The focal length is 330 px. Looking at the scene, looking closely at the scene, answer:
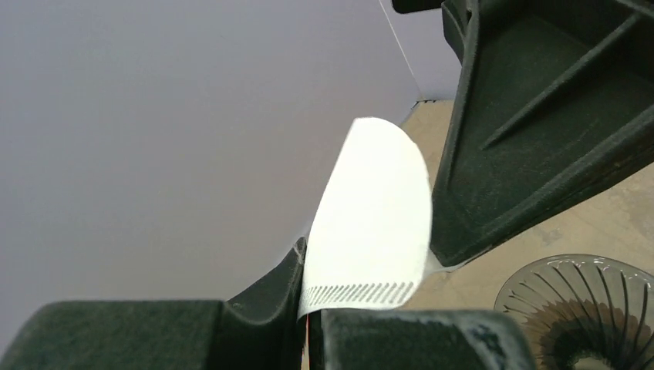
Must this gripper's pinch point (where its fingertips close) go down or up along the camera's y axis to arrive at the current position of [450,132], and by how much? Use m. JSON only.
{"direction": "up", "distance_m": 0.042}

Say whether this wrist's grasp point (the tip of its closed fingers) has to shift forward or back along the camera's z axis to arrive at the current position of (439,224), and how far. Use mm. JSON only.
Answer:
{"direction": "back", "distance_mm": 55}

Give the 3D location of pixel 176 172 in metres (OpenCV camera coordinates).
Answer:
(-0.286, -0.029, 0.609)

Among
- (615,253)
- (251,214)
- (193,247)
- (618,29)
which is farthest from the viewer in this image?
(251,214)

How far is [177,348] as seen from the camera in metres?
0.03

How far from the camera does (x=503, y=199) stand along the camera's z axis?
8.9cm

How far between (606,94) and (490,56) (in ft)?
0.11

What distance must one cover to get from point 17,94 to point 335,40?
59.7cm

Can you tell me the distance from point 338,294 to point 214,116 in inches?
24.39

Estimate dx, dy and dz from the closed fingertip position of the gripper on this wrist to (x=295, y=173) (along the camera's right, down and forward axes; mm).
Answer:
(-76, -60, 621)

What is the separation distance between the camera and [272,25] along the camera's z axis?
2.231 ft

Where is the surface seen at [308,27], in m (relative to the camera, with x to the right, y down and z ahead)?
(-0.053, -0.357, 0.732)

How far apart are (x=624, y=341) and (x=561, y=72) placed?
0.25 meters

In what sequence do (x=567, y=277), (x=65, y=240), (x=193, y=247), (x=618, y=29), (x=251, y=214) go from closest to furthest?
1. (x=618, y=29)
2. (x=567, y=277)
3. (x=65, y=240)
4. (x=193, y=247)
5. (x=251, y=214)

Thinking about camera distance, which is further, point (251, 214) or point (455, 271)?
point (251, 214)

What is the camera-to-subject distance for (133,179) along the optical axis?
568 millimetres

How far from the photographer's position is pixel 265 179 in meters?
0.72

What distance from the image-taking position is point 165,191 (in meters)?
0.60

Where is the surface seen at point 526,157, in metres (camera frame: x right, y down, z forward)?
(0.054, -0.008, 0.091)

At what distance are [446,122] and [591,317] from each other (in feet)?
2.05

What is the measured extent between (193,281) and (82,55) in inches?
17.05

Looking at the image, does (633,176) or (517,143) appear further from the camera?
(633,176)

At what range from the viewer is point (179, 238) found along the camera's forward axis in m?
0.63

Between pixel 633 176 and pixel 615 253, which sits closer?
pixel 615 253

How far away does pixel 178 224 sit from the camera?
62.6cm

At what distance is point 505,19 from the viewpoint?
10.9 cm

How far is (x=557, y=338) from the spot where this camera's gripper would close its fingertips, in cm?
23.9
